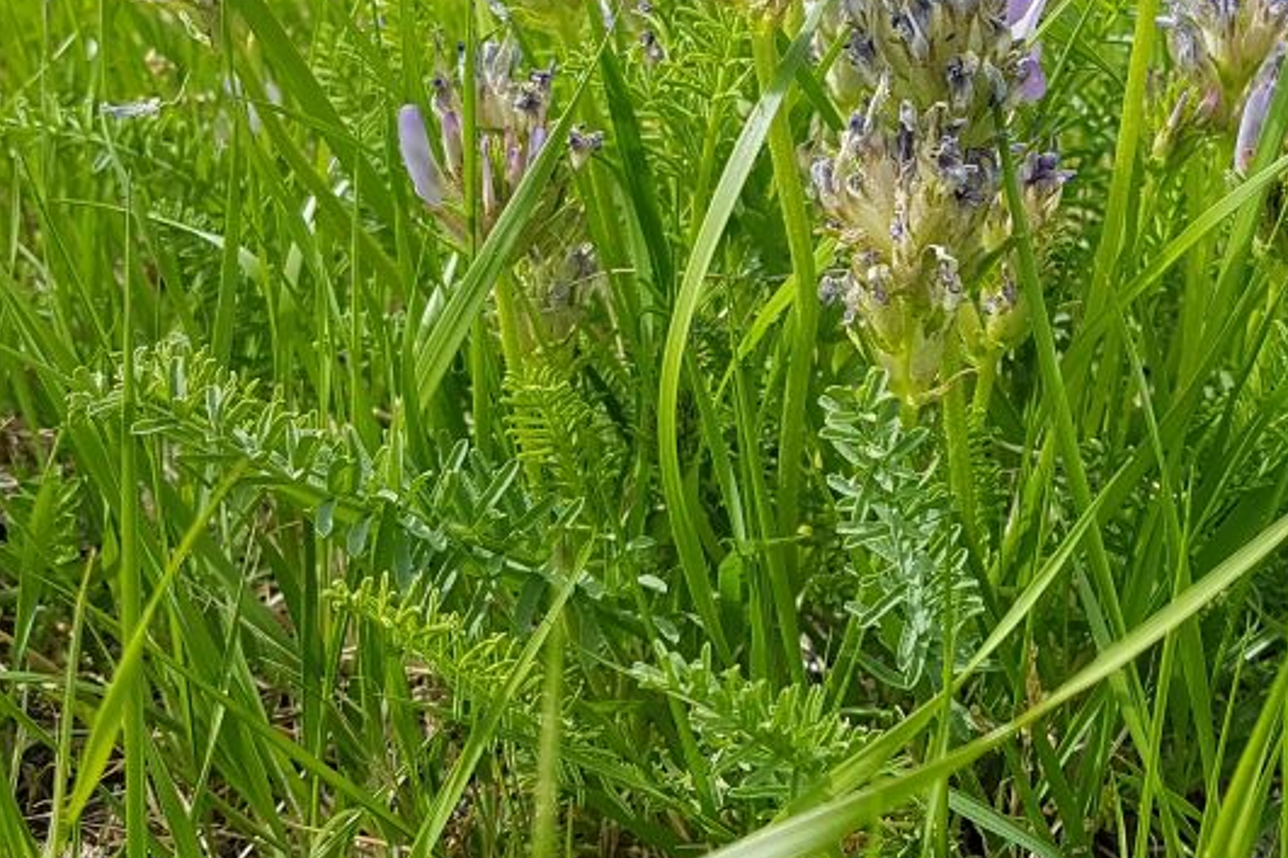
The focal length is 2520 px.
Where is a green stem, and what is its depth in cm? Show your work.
Location: (801, 323)
Opposite edges: (765, 18), (796, 655)
Span in the image = sqrt((796 - 765)^2 + (655 - 18)^2) = 638 px
Actual span ≈ 9.0 cm
Depth = focal length * actual span / span in the image = 2520 * 9.0 / 638 = 35.5 cm
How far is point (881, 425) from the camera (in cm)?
35.7
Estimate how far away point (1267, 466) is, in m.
0.388
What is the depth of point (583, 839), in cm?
37.9
